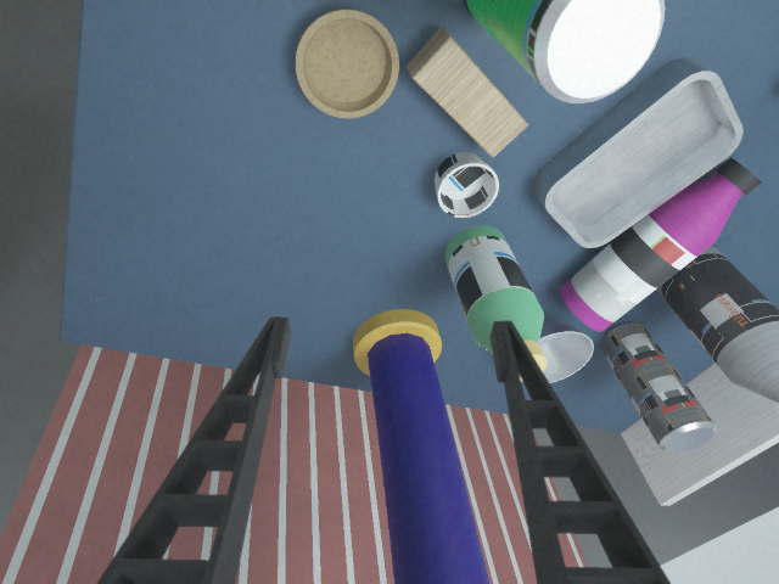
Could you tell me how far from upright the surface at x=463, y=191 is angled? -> Approximately 89°.
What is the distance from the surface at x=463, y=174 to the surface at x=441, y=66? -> Approximately 4 in.
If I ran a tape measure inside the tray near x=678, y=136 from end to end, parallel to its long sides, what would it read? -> Approximately 5 in.
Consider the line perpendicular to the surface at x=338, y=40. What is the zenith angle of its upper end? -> Approximately 0°.
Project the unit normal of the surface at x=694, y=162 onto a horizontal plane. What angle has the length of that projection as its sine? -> Approximately 90°.
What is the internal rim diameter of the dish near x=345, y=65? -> Approximately 2 in.
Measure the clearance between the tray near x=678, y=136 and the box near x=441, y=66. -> Approximately 2 in.
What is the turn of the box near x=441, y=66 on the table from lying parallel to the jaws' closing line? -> Approximately 44°.
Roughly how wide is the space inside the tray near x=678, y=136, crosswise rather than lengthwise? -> Approximately 3 in.
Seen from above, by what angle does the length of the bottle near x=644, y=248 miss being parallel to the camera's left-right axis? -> Approximately 56°.
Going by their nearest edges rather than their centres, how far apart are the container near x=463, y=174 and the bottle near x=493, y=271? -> Approximately 1 in.
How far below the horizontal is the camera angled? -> Approximately 46°.
